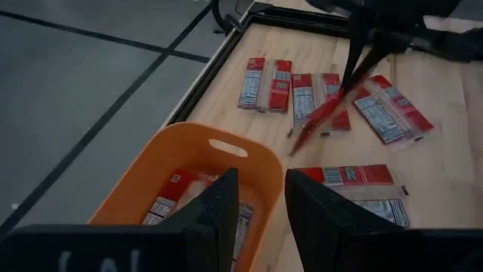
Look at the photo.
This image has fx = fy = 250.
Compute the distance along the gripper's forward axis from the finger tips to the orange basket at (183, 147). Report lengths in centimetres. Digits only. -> 24.7
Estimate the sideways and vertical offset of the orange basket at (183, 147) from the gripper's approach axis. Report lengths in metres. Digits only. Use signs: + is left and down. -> [0.101, 0.084]
